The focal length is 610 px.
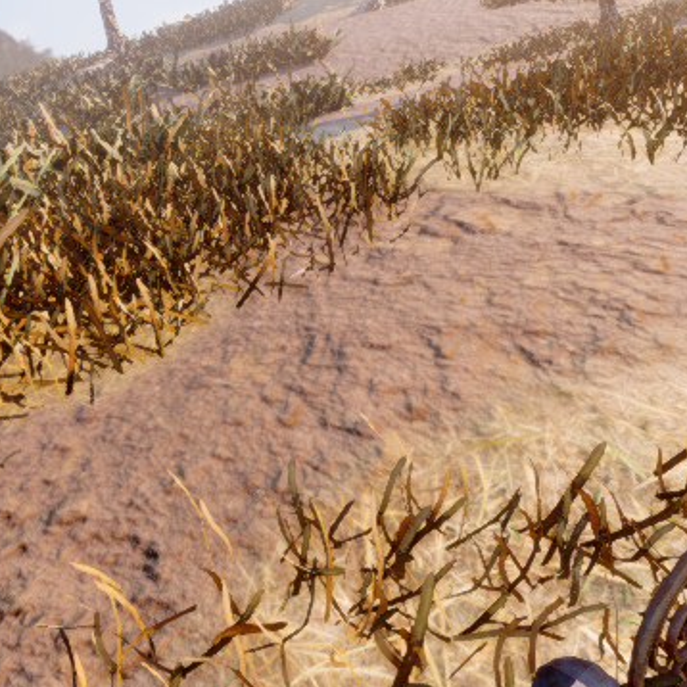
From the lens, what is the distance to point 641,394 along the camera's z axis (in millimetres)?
2634

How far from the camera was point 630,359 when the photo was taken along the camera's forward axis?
277cm

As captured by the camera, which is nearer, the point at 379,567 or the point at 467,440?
the point at 379,567

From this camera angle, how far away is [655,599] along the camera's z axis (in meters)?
1.36

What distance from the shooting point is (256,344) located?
3.10 meters

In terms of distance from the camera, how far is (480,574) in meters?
2.10

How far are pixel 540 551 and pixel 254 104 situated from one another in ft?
37.4

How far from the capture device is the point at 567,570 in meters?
1.87

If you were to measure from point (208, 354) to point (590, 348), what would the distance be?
5.89 feet

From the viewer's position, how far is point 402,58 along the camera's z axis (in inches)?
664

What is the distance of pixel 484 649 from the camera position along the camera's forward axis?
191 centimetres

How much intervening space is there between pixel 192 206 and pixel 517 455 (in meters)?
3.27

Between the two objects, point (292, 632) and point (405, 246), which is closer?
point (292, 632)

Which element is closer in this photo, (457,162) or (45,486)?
(45,486)

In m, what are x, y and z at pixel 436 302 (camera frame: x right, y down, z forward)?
(0.46, -0.22, 3.22)

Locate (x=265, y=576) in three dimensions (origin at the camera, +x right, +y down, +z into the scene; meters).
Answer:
(-0.27, 0.79, 2.07)

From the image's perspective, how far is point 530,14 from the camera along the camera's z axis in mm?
17076

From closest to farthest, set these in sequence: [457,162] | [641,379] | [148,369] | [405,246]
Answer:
[641,379] → [148,369] → [405,246] → [457,162]

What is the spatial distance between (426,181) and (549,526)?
354 cm

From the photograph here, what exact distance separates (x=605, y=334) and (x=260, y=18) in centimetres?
3371

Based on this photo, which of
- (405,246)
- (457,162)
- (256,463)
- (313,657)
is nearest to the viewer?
(313,657)

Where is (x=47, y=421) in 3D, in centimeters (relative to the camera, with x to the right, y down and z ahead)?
(-145, 38, 284)

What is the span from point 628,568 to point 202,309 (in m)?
2.35
